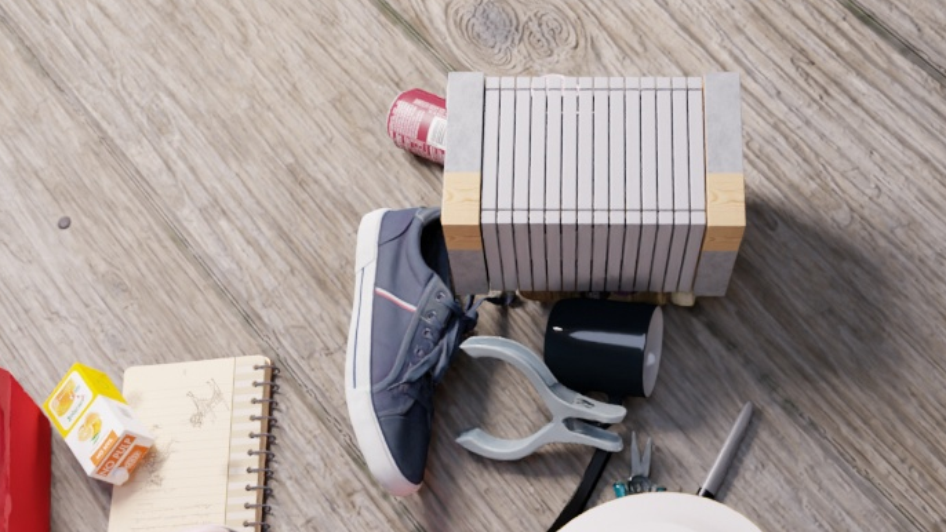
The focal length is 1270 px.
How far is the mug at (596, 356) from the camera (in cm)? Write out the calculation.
Edges: (543, 352), (662, 352)
Actual size across the view ≈ 10.9 cm
Size in the image = 662 - 543 = 119 px
Distance = focal length * actual size / size in the image = 1270 * 10.9 / 119 = 116.3 cm
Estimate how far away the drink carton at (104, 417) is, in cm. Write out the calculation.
Edges: (62, 377), (131, 474)
Actual size across the view ≈ 11.7 cm
Size in the image = sqrt((131 - 62)^2 + (474 - 377)^2) = 119 px
Distance = focal length * actual size / size in the image = 1270 * 11.7 / 119 = 124.9 cm
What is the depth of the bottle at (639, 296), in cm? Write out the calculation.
Edges: (520, 296), (697, 299)
Actual size across the view ≈ 16.7 cm
Size in the image = sqrt((697 - 520)^2 + (299 - 296)^2) = 177 px
Distance = focal length * actual size / size in the image = 1270 * 16.7 / 177 = 119.8 cm
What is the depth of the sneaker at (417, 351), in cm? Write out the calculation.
Edges: (423, 206), (396, 495)
Actual size across the view ≈ 27.2 cm
Size in the image = sqrt((423 - 396)^2 + (495 - 206)^2) = 290 px
Distance = focal length * actual size / size in the image = 1270 * 27.2 / 290 = 119.1 cm
